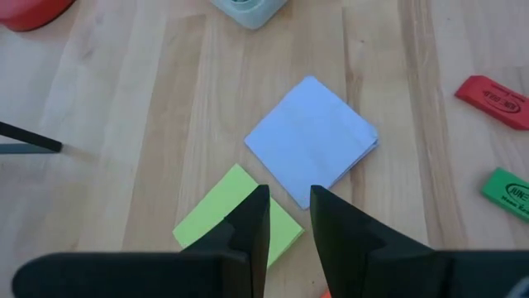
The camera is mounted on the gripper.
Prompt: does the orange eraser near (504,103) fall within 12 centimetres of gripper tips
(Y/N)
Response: N

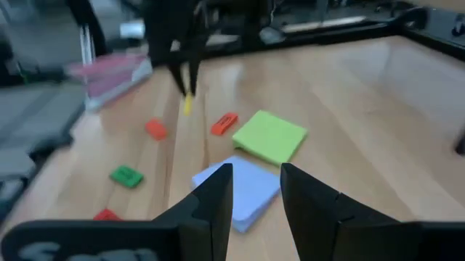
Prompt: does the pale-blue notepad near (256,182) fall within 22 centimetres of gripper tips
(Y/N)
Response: Y

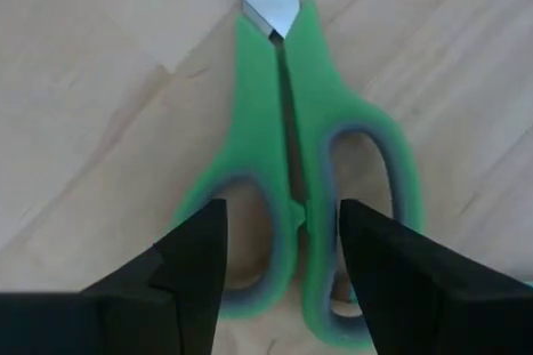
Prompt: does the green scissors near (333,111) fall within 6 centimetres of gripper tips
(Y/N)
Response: Y

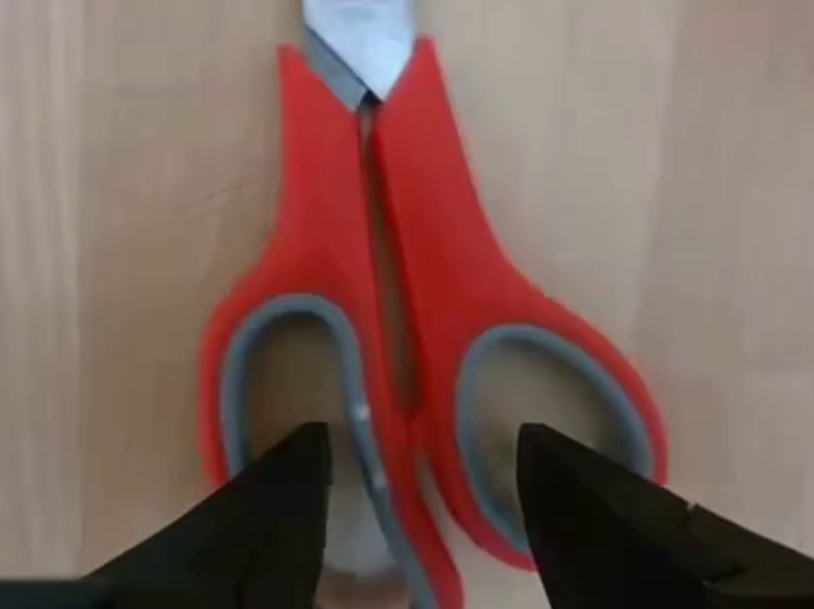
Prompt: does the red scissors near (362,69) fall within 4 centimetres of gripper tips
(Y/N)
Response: N

